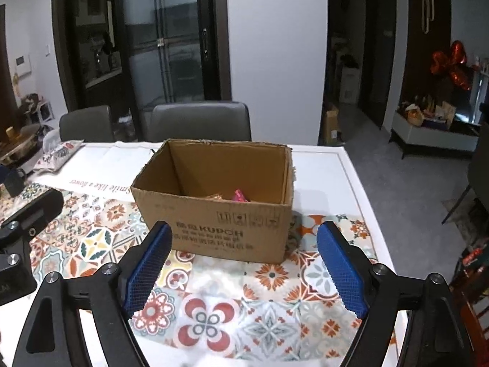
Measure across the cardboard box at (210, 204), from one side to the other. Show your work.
True size ≈ 20.0 cm
Edges: (206, 255), (216, 141)
Apparent size = √((216 − 206)² + (255 − 141)²) = 114 px
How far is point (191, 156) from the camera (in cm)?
41.9
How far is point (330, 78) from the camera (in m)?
3.264
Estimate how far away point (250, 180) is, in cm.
43.0
